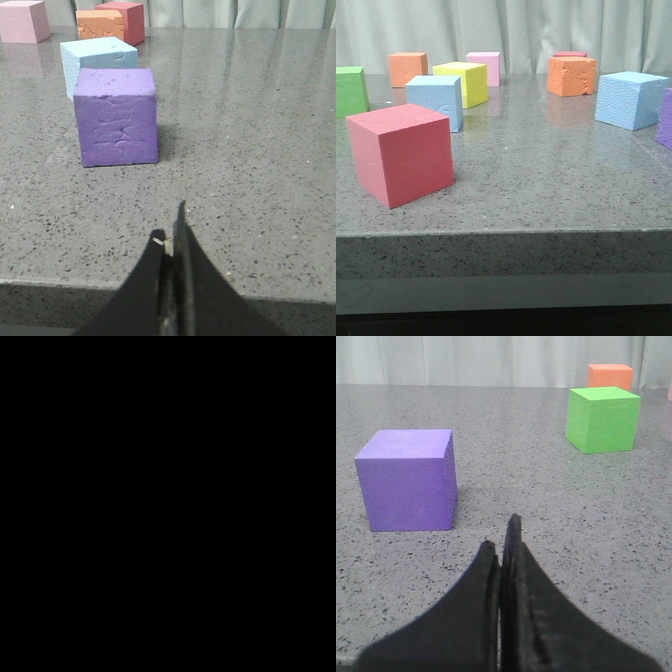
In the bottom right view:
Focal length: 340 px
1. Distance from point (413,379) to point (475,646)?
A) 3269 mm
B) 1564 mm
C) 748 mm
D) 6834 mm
C) 748 mm
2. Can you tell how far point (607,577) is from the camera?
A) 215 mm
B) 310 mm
A) 215 mm
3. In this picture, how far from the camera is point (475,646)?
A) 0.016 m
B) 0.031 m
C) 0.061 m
C) 0.061 m
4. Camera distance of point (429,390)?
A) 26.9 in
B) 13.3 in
A) 26.9 in
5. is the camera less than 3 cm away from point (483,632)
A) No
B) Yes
A) No
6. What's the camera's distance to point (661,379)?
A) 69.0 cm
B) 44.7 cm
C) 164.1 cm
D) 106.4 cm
A) 69.0 cm
